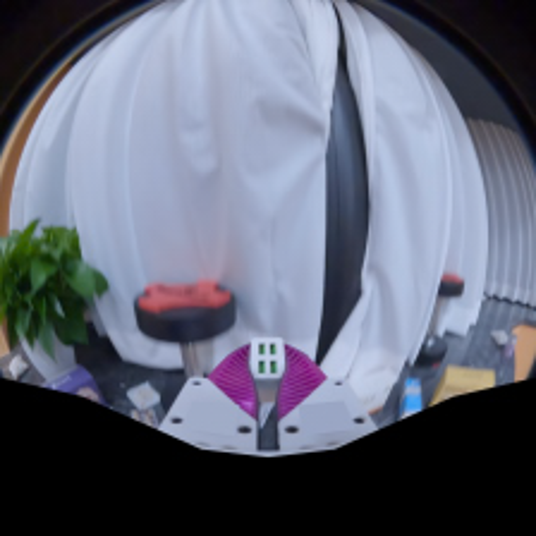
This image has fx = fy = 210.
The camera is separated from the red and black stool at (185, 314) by 23.8 centimeters.
